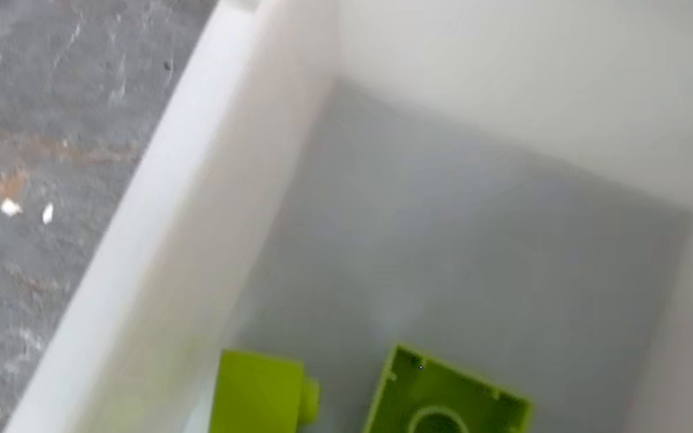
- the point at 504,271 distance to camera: 170mm
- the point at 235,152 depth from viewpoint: 117mm
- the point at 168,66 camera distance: 187mm
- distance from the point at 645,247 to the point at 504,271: 34mm
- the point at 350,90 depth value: 181mm
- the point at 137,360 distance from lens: 106mm
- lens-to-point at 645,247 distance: 171mm
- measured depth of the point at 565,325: 167mm
